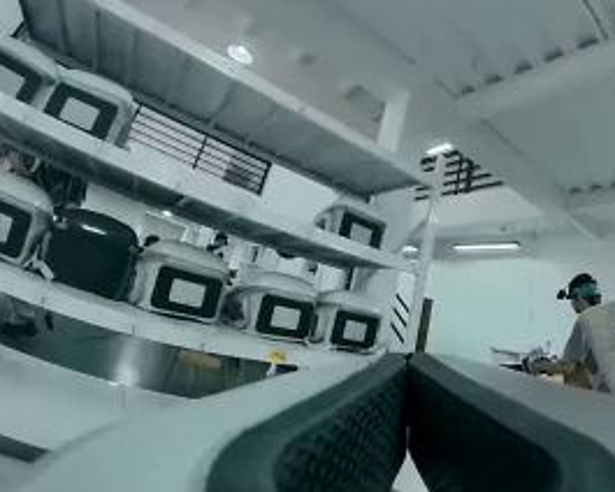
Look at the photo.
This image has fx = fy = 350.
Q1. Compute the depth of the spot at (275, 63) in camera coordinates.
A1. about 336 cm

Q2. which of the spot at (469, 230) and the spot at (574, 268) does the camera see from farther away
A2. the spot at (469, 230)

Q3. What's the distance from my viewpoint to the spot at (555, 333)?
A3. about 383 cm

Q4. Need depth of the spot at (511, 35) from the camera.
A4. about 161 cm

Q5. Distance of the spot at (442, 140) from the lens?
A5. about 240 cm

